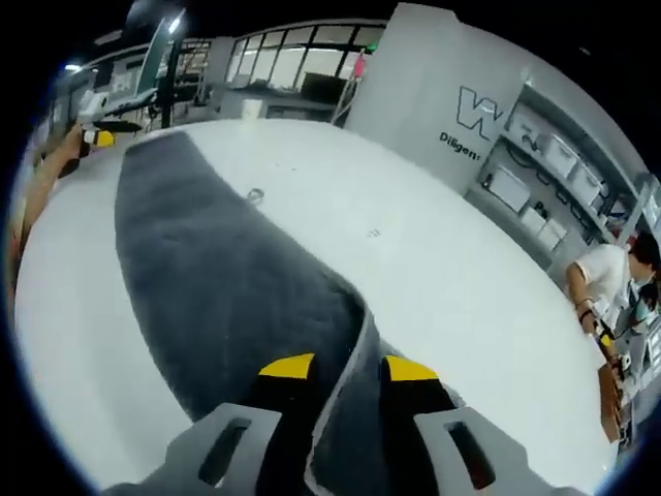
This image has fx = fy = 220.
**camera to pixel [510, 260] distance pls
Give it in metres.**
0.470m

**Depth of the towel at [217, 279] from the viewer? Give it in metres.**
0.169m

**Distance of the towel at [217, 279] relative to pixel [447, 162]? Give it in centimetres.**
253.8cm

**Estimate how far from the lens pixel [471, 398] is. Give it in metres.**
0.162m

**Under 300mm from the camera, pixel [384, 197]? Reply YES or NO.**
NO

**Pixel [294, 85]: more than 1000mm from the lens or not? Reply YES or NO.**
YES

